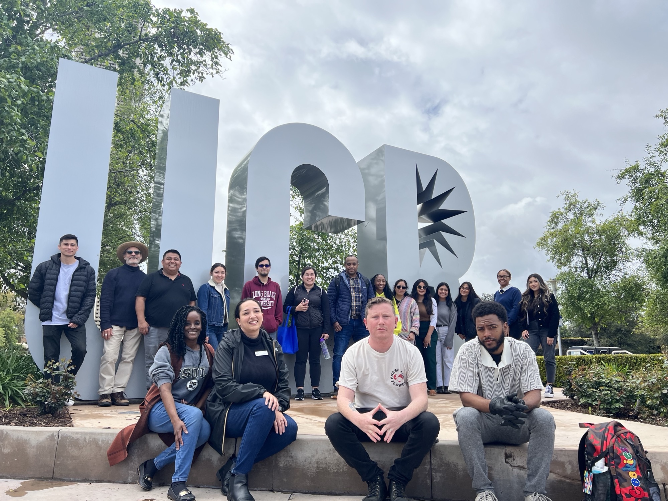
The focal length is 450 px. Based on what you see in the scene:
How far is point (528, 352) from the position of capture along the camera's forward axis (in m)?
3.02

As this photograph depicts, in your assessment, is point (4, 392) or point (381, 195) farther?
point (381, 195)

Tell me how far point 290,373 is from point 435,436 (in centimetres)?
381

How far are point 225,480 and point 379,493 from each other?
104 cm

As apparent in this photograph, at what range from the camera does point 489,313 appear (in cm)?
308

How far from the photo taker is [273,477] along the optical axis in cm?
320

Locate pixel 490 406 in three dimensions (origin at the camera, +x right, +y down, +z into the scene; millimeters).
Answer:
(985, 983, 2809)

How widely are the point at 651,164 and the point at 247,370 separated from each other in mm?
23250

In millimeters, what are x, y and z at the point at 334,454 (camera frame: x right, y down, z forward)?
(4, 1456, 3174)

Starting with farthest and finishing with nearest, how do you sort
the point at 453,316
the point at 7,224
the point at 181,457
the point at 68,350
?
1. the point at 7,224
2. the point at 453,316
3. the point at 68,350
4. the point at 181,457

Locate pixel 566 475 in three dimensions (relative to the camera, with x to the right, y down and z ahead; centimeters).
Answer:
(157, 151, 300)

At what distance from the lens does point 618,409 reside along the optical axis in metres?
5.01

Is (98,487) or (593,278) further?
(593,278)

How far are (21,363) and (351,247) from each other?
47.6 ft

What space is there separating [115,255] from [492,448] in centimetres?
1325

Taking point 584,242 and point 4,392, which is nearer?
point 4,392

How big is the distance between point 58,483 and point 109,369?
198cm

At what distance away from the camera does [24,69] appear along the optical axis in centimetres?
978

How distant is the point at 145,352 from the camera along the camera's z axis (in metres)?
5.15

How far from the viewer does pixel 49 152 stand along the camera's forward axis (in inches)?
209

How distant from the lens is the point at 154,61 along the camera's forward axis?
526 inches

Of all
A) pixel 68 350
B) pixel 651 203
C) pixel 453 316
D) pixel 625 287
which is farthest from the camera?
pixel 625 287

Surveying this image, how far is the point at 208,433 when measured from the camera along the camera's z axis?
3.21m
